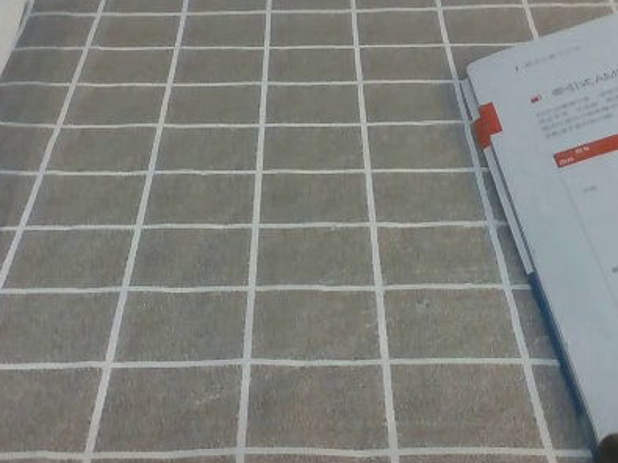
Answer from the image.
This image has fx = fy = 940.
<question>Estimate how far from the lens the point at (196,108) is. (Unit: cm) Round it. Format: JSON</question>
<answer>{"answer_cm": 49}</answer>
<question>Tell me how far into the scene the point at (457,335) sits, measured from the camera. (Unit: cm) Round it. Format: JSON</question>
<answer>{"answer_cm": 35}</answer>
<question>Estimate the camera's range to the point at (476,315). (Unit: cm) Round it. Format: JSON</question>
<answer>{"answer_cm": 36}</answer>
<question>In the actual world, the point at (196,108) is how far from the point at (457,335) in cm? Round it. Format: JSON</question>
<answer>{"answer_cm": 21}</answer>
